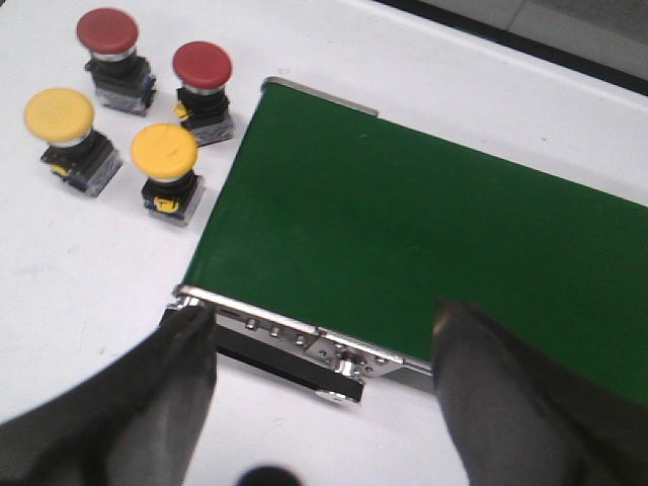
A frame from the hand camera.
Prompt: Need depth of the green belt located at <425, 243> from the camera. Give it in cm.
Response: 30.4

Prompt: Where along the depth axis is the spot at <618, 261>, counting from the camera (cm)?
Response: 32.0

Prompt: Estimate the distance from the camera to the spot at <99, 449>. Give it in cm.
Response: 6.6

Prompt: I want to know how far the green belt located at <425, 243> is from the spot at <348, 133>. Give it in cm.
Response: 8.8

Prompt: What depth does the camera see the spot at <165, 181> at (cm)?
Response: 30.1

